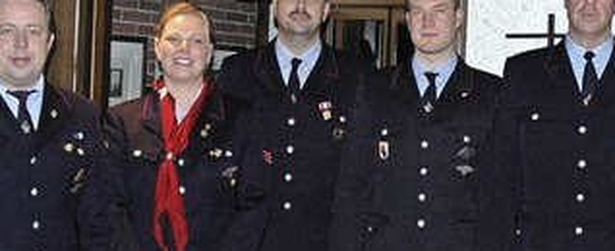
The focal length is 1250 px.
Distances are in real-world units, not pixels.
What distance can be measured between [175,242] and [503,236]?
1.01m

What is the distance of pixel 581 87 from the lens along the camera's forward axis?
12.0ft

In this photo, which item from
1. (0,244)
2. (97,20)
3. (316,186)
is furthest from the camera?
(97,20)

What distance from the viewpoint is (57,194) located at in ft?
11.8

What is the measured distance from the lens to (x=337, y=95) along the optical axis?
167 inches

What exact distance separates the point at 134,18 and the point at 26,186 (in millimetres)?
4752

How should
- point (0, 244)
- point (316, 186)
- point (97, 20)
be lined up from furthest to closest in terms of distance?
point (97, 20) → point (316, 186) → point (0, 244)

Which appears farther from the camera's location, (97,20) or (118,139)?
(97,20)

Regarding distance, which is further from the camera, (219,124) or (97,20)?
(97,20)

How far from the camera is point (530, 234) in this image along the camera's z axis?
3646 millimetres

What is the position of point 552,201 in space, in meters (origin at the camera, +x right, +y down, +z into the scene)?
(0.71, 0.22, 3.61)

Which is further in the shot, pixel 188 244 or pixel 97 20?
pixel 97 20

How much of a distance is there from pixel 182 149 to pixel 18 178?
55 cm

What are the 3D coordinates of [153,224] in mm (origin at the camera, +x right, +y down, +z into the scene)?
(-471, 306, 3871)

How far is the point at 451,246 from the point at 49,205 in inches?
46.8

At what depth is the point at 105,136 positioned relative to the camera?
3.93 metres

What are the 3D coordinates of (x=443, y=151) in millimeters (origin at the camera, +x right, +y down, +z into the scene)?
(414, 79, 3779)

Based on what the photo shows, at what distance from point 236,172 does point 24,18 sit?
836 millimetres

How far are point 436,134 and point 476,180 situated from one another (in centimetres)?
19

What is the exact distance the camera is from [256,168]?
13.1 ft

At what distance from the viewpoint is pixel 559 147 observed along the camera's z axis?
3610 millimetres

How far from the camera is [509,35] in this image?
4.83 meters

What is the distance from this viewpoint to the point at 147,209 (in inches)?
153
